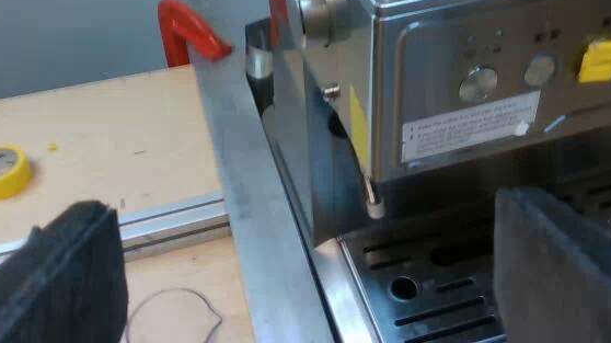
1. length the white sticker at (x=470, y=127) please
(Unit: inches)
2.5in
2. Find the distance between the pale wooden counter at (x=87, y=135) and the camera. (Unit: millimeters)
701mm
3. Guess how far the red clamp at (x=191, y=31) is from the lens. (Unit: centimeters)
72.4cm
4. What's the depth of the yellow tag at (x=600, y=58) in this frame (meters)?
0.285m
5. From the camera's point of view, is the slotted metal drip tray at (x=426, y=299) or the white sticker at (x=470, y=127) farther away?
The slotted metal drip tray
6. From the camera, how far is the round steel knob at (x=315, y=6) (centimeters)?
31.3cm
